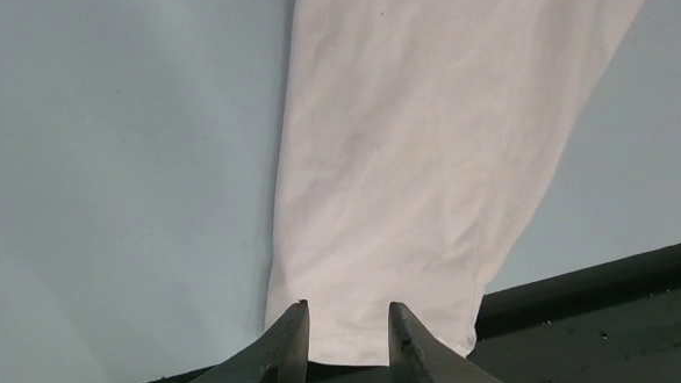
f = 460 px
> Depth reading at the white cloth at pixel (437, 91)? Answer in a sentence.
Seen from the camera, the white cloth at pixel (437, 91) lies at a depth of 28.9 cm.
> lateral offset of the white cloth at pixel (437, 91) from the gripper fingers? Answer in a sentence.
With respect to the gripper tips, the lateral displacement of the white cloth at pixel (437, 91) is 5.7 cm to the right.
